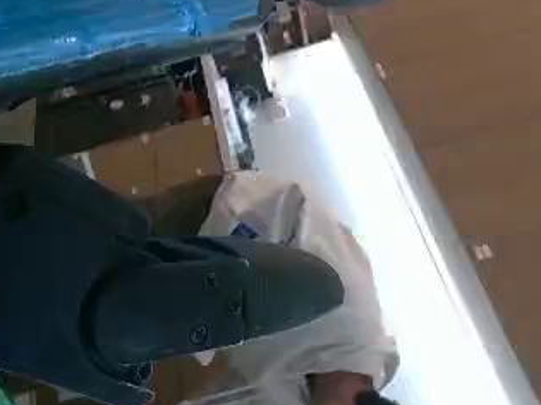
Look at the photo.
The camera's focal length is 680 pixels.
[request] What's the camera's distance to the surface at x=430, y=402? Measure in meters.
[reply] 2.215m.
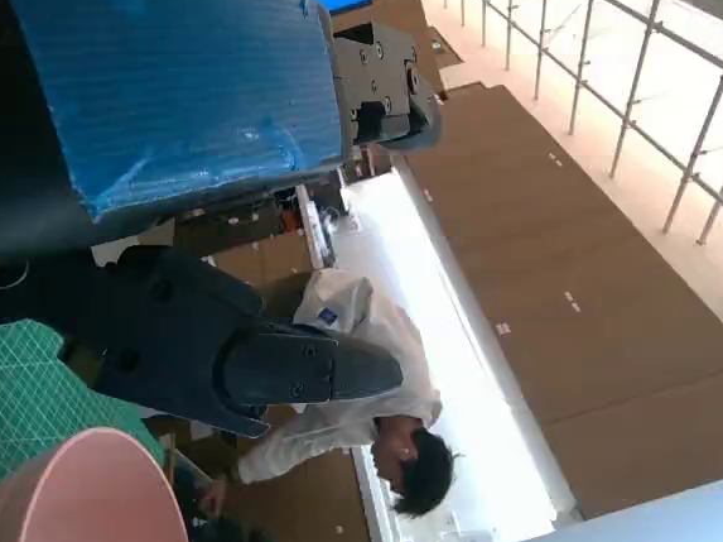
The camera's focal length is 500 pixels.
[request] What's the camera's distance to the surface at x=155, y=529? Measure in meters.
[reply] 0.333m.
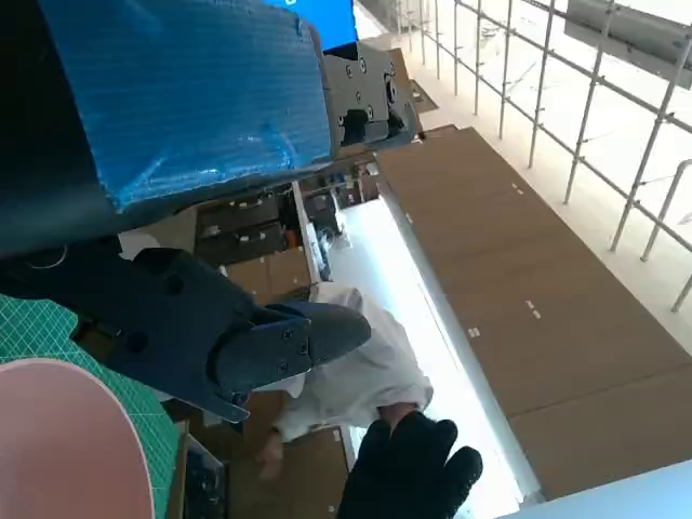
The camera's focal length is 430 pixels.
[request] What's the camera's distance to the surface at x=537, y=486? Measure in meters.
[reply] 1.621m.
